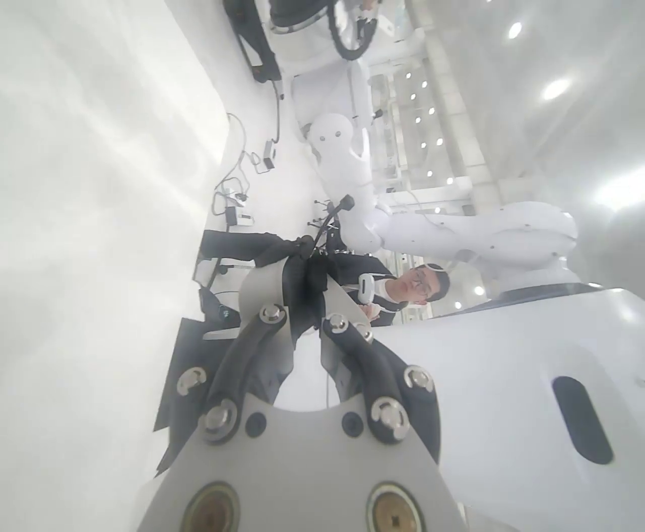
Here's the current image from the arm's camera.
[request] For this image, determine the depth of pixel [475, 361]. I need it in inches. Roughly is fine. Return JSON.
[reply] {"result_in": 11}
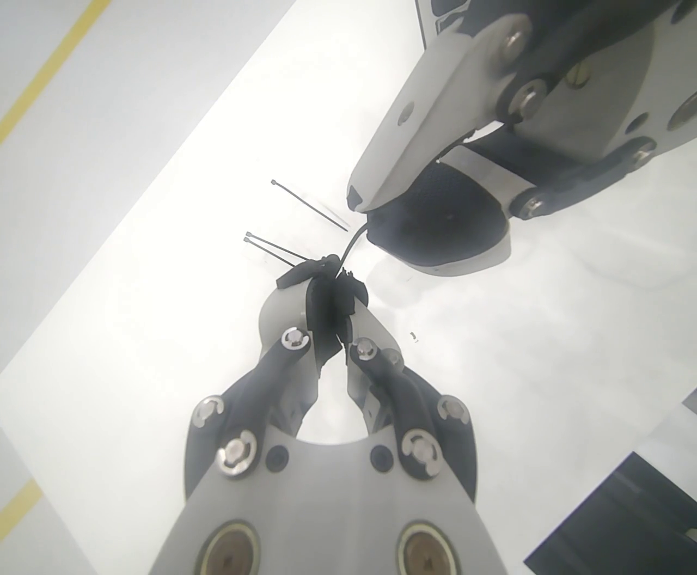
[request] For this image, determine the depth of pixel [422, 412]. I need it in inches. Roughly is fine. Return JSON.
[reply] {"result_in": 3}
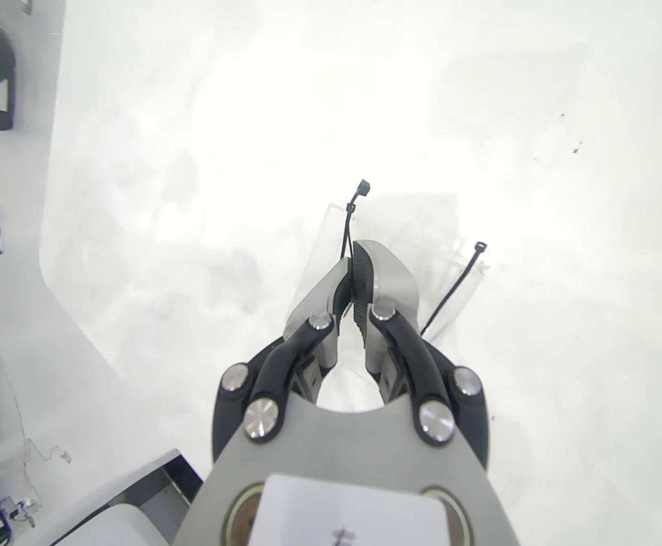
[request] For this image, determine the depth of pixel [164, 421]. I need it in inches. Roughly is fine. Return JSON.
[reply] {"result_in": 12}
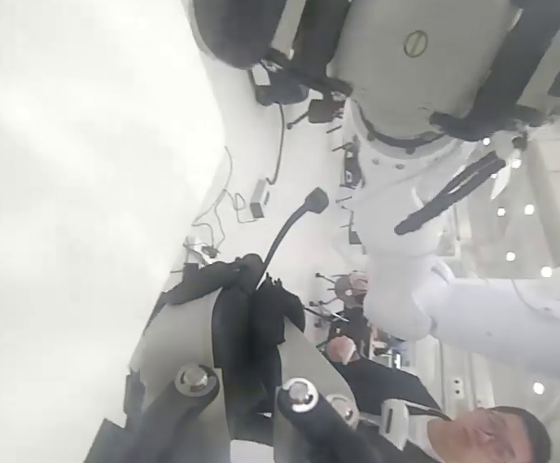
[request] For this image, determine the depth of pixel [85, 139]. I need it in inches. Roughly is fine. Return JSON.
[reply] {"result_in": 13}
